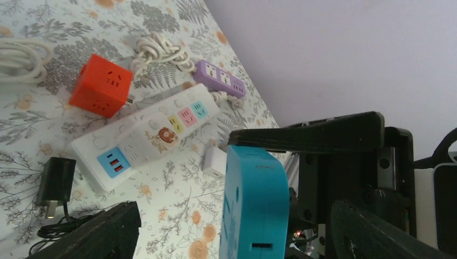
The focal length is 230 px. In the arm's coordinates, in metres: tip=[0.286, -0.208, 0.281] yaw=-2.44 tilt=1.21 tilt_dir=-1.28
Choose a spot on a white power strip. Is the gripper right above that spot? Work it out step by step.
White power strip: at (113, 151)
Spot straight below the gripper: (233, 213)
Offset right in the image ≈ 0.016 m (as if seen from straight overhead; perspective puts the point's pixel left of the landing spot)
Offset up in the image ≈ 0.127 m
Image right, in the arm's axes = (cos(yaw), sin(yaw)) = (cos(-2.44), sin(-2.44)) = (-0.764, -0.645)
Image up, in the arm's axes = (-sin(yaw), cos(yaw)) = (0.645, -0.764)
Move = offset right × image right + offset up × image up = 0.016 × (-0.764, -0.645) + 0.127 × (0.645, -0.764) = (0.070, -0.107) m
Goal = tip + move = (0.286, -0.208) + (0.070, -0.107) = (0.356, -0.315) m
Length of the move = √(0.070² + (-0.107)²) = 0.128 m
Lined up (within 0.02 m)? 0.128 ≥ 0.02, so no
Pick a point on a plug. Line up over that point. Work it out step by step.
Plug: at (54, 191)
Spot straight below the gripper: (233, 213)
Offset right in the image ≈ -0.030 m
Offset up in the image ≈ 0.059 m
Image right, in the arm's axes = (cos(yaw), sin(yaw)) = (cos(-2.44), sin(-2.44)) = (-0.764, -0.645)
Image up, in the arm's axes = (-sin(yaw), cos(yaw)) = (0.645, -0.764)
Move = offset right × image right + offset up × image up = -0.030 × (-0.764, -0.645) + 0.059 × (0.645, -0.764) = (0.061, -0.026) m
Goal = tip + move = (0.286, -0.208) + (0.061, -0.026) = (0.347, -0.234) m
Length of the move = √(0.061² + (-0.026)²) = 0.066 m
Lined up before moving (within 0.02 m)? 0.066 ≥ 0.02, so no
